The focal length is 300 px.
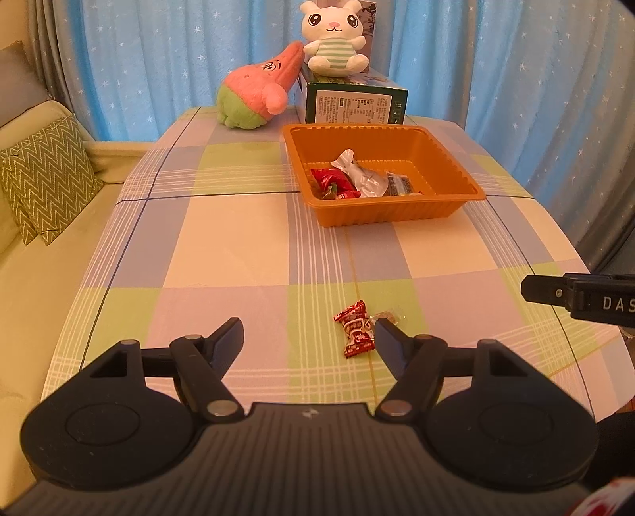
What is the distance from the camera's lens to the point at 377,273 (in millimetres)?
348

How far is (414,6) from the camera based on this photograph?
1.972ft

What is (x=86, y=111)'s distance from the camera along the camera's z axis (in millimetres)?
947

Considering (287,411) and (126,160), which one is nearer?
(287,411)

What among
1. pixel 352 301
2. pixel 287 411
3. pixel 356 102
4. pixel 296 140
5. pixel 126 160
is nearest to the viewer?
pixel 287 411

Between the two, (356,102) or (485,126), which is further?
(485,126)

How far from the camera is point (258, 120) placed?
576 millimetres

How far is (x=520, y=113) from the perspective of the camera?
702mm

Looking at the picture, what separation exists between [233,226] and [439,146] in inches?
14.54

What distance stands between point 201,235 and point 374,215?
230 millimetres

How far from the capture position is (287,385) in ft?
0.812

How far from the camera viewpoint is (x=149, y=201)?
417 millimetres

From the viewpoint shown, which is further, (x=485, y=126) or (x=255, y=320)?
(x=485, y=126)

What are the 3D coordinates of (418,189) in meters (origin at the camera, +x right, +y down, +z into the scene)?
(0.183, -0.104, 0.471)

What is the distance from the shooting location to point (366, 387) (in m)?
0.249

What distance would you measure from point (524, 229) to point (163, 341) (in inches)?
22.60

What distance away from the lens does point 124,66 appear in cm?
83.5

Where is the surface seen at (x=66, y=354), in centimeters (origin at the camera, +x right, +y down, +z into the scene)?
(-27.0, 11.4, 23.0)

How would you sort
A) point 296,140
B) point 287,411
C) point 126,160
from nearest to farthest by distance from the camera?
point 287,411, point 296,140, point 126,160

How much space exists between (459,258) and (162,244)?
40.1 centimetres

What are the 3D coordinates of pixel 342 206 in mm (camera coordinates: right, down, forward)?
(36, -51, 334)

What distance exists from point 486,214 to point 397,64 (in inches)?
23.27

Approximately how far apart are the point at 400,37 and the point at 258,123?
512mm
